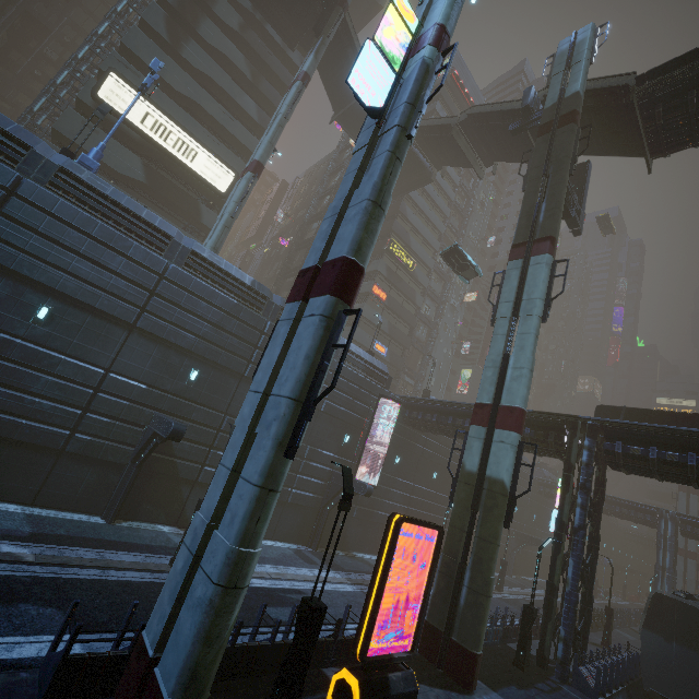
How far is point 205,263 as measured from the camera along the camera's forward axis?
19156 mm

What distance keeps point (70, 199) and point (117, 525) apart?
14.5m

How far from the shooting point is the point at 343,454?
25.0m

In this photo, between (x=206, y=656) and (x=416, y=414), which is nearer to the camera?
(x=206, y=656)

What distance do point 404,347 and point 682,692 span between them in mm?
33371

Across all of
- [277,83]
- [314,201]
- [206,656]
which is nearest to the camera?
[206,656]

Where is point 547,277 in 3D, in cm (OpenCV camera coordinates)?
(951, -343, 1677)

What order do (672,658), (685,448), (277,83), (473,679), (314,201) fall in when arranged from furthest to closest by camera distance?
(314,201), (277,83), (672,658), (685,448), (473,679)

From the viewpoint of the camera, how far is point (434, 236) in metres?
48.2

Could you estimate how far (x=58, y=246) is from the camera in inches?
582

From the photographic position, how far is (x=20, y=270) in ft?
45.8

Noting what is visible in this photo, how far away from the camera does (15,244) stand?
546 inches

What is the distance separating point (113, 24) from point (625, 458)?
159 ft

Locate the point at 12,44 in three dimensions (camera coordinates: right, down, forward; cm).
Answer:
(-4287, -3884, 4447)

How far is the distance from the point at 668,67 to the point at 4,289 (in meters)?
33.2

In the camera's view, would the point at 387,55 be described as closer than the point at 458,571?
Yes

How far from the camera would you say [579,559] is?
17.0m

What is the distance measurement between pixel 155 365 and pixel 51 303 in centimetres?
476

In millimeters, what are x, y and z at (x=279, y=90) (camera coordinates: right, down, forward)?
(-7300, -26881, 36219)

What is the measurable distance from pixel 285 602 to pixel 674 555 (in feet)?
144

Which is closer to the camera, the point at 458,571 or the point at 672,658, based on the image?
the point at 458,571

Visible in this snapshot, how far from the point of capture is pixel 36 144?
14.8 meters

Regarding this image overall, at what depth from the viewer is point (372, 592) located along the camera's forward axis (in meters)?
9.45
